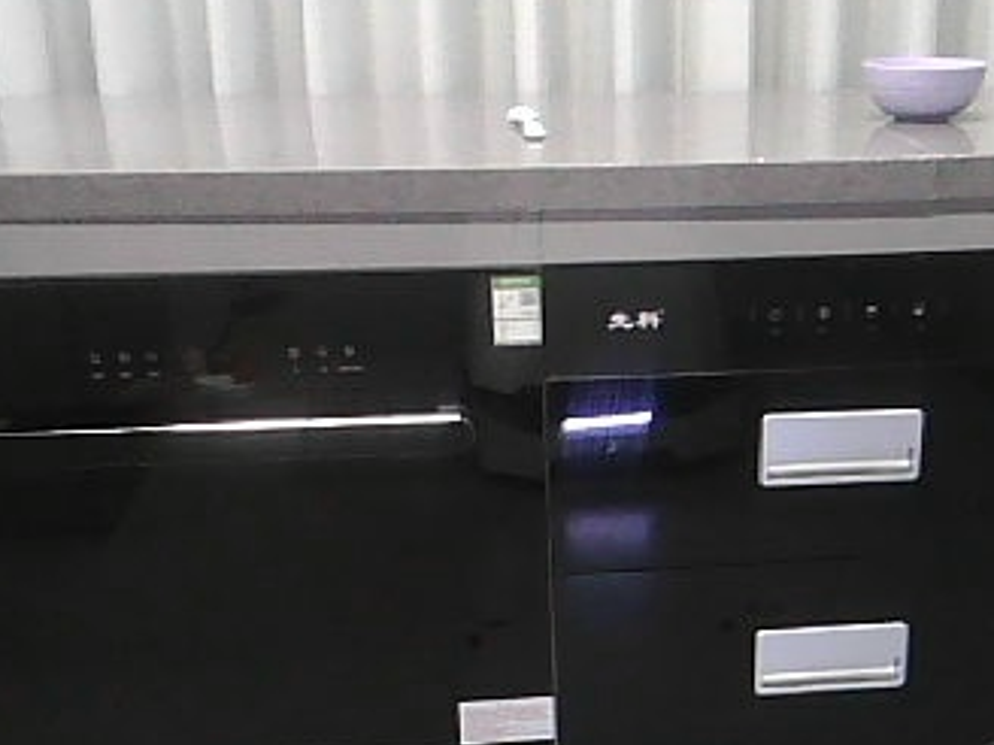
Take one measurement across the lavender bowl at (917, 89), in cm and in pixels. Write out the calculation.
Actual size ≈ 11.2 cm
Opposite edges: (871, 89), (980, 89)
Size in the image = 980 - 871 = 109 px
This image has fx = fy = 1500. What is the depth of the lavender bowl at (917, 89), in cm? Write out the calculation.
Distance = focal length * actual size / size in the image = 1500 * 11.2 / 109 = 154.1 cm
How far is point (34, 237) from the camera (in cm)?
129.5
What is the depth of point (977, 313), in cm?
143.8
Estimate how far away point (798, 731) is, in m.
1.604
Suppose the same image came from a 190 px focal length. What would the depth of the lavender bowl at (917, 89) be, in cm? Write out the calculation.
Distance = focal length * actual size / size in the image = 190 * 11.2 / 109 = 19.5 cm
